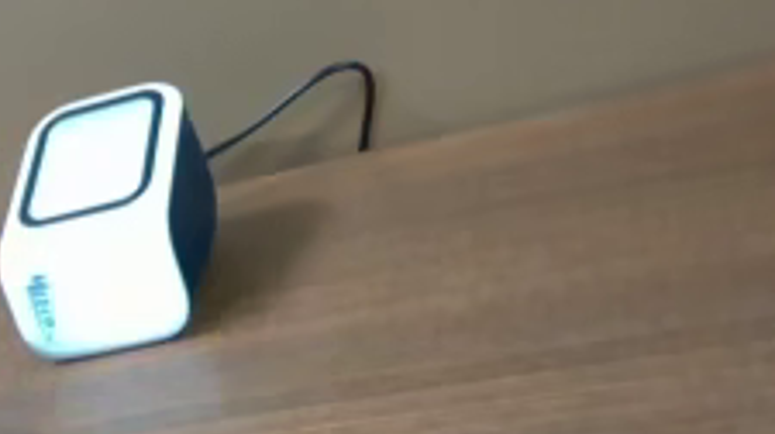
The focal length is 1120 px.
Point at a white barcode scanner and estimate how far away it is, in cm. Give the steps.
Position in the image: (111, 204)
Endpoints: (3, 244), (215, 198)
Size in pixels = √((215 − 3)² + (244 − 198)²) = 217 px
True size ≈ 10.6 cm
Depth = focal length × true size / size in pixels = 1120 × 10.6 / 217 = 54.7 cm
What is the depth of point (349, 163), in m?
0.639
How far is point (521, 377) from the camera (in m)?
0.419
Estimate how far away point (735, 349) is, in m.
0.393
